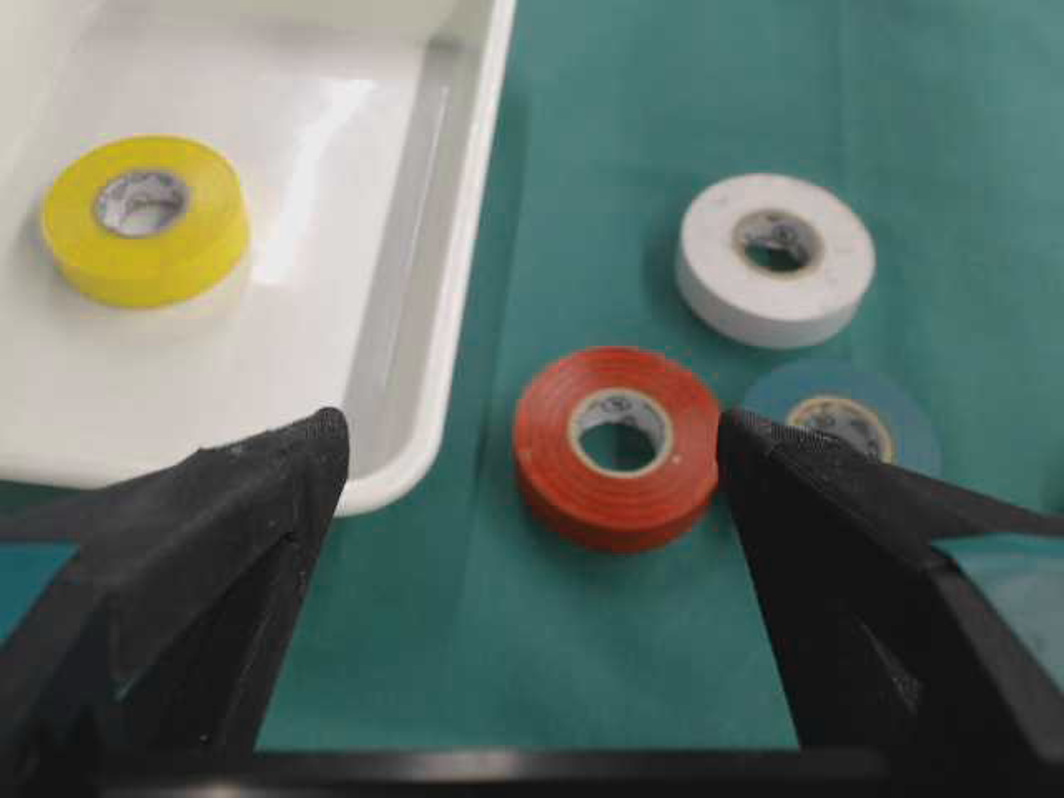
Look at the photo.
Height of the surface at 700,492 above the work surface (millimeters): 20
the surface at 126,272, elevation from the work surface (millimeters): 21
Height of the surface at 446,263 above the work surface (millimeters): 40
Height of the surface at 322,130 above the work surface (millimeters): 0
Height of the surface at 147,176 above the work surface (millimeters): 22
